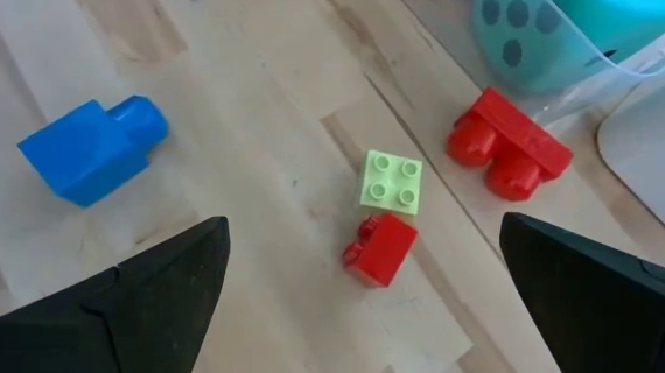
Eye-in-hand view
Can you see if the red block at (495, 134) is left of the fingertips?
no
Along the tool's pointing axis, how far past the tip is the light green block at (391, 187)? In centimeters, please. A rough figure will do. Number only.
9
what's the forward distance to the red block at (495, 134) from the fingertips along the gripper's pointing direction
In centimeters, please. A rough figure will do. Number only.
12
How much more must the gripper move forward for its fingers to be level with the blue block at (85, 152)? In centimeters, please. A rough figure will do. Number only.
7
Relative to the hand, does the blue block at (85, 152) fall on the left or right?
left
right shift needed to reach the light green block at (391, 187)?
yes
